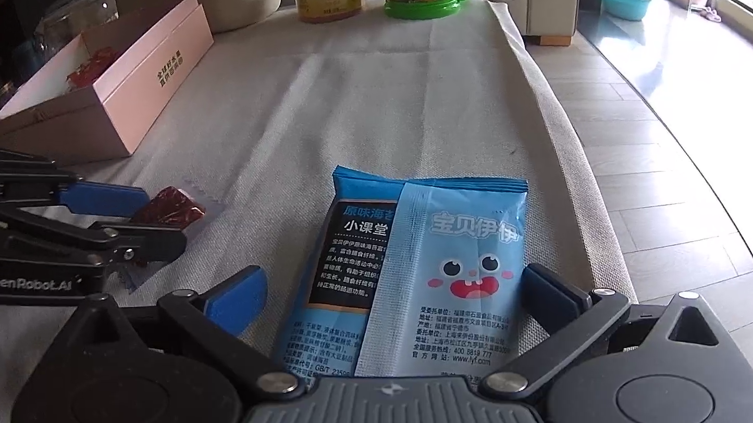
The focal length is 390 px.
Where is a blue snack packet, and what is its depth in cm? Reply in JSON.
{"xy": [446, 305], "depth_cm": 12.9}
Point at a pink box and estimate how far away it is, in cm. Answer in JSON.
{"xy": [99, 122], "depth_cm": 23.1}
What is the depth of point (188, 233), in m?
0.188
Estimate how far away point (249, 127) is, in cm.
26.1
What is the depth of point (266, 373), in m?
0.058
